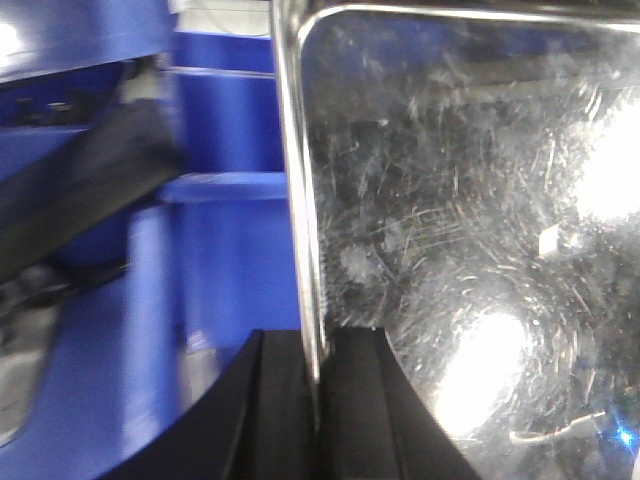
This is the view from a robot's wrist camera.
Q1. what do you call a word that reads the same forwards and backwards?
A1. it's called a palindrome.

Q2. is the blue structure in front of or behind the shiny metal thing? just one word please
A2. behind

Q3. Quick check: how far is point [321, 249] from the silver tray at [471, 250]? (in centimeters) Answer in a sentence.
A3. The distance separating point [321, 249] and the silver tray at [471, 250] is roughly 5.4 cm.

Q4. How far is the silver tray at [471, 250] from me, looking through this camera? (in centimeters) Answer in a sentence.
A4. Seen from the camera, the silver tray at [471, 250] lies at a depth of 17.2 cm.

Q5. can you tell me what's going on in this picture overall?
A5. it's a close-up of a shiny, scratched metal surface with a raised rim, and dark gripper fingers reach in from the bottom. behind it on the left there's a blurry blue structure with some dark and grey items in it. bright glare shows on the metal.

